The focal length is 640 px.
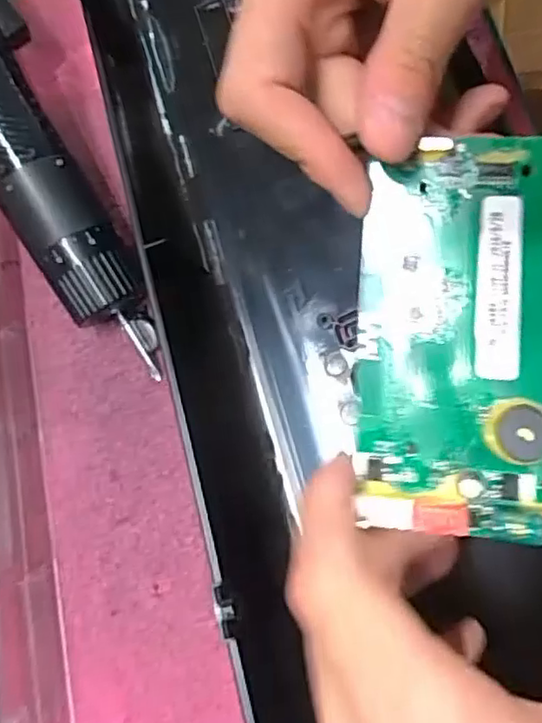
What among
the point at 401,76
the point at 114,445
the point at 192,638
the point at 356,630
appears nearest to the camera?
the point at 356,630

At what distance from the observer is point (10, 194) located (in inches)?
9.98

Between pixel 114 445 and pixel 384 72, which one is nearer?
pixel 384 72

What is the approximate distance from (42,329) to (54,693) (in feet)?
0.45

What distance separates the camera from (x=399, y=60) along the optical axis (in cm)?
15.6

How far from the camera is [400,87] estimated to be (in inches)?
6.18

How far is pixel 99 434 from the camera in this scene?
0.892 feet

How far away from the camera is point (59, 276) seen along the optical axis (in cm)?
25.5

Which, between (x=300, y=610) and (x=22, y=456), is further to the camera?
(x=22, y=456)

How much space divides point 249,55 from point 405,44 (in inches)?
1.62

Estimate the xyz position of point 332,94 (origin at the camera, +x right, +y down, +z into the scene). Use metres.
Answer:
(0.018, -0.077, 0.173)

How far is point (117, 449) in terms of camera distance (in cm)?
26.8

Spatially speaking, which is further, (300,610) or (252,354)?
(252,354)

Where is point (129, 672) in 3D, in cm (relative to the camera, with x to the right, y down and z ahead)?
(-4.6, 10.5, 24.6)

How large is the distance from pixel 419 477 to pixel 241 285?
0.12 meters

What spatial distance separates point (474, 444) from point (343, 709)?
0.07 meters

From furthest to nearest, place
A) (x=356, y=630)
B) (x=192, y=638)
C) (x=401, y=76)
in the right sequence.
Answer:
(x=192, y=638) > (x=401, y=76) > (x=356, y=630)

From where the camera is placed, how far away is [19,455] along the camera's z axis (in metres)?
0.27

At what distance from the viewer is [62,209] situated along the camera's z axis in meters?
0.25

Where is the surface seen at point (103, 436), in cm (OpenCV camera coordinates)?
(-6.4, 2.7, 27.1)

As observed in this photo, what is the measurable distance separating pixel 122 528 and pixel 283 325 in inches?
3.80

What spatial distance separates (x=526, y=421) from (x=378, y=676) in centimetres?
7.2

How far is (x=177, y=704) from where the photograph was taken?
0.24 meters
